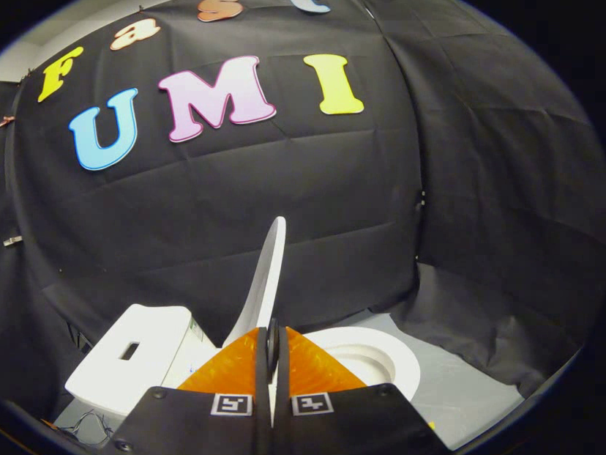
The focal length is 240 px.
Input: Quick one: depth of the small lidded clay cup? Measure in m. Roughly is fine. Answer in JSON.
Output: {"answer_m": null}
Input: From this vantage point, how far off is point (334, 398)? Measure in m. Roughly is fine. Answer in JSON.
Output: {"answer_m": 0.06}
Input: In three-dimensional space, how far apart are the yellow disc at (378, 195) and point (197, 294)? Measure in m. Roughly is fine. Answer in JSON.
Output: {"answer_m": null}
